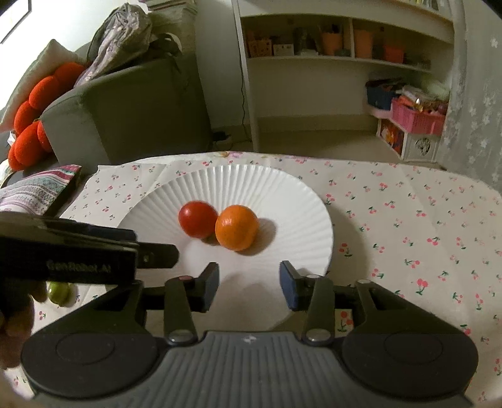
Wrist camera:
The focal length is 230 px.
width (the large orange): 3.6cm.
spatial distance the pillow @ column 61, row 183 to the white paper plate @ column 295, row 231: 46.1cm.
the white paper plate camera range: 20.3cm.
